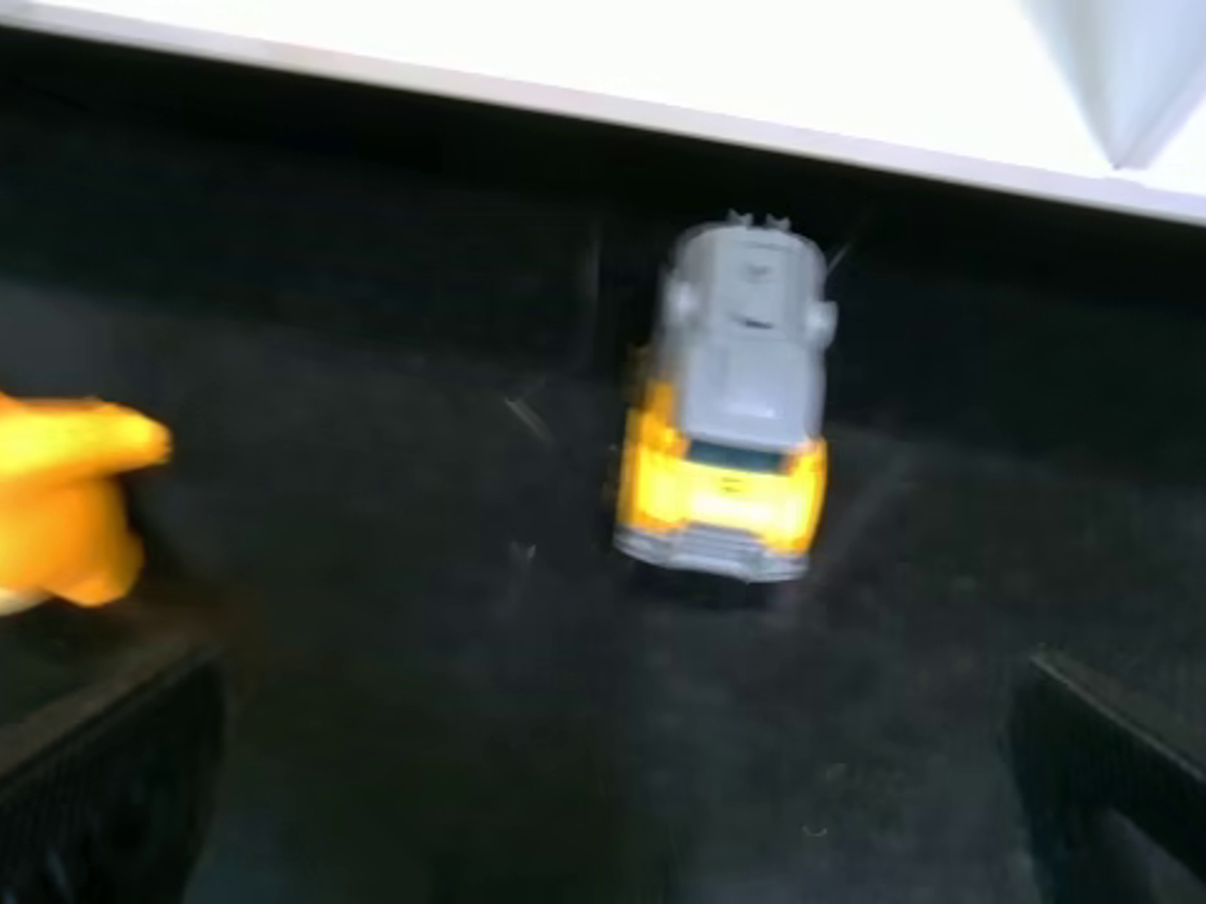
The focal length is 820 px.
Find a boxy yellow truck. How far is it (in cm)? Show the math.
Position in the image: (722, 468)
Endpoints: (711, 571), (754, 227)
Size in the image = √((754 - 711)² + (571 - 227)²) = 347 px
Physical size ≈ 10.9 cm
Depth = focal length × physical size / size in the image = 820 × 10.9 / 347 = 25.8 cm
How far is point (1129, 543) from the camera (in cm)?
28.7
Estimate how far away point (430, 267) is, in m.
0.339
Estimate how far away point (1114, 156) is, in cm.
24.7
